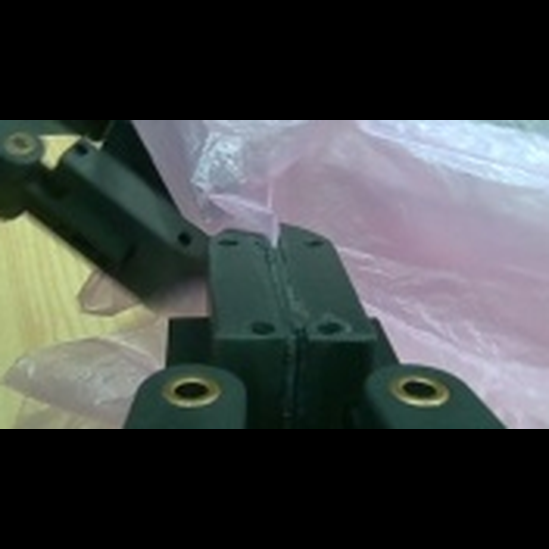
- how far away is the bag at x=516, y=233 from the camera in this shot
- 0.156 m
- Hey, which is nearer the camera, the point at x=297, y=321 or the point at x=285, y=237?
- The point at x=297, y=321
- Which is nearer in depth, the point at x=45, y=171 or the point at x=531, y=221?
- The point at x=45, y=171
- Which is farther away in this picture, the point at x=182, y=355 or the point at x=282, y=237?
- The point at x=282, y=237
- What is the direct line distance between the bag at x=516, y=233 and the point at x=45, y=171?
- 0.102 m
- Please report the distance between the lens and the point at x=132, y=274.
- 0.137 m
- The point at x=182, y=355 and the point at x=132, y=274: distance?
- 0.054 m
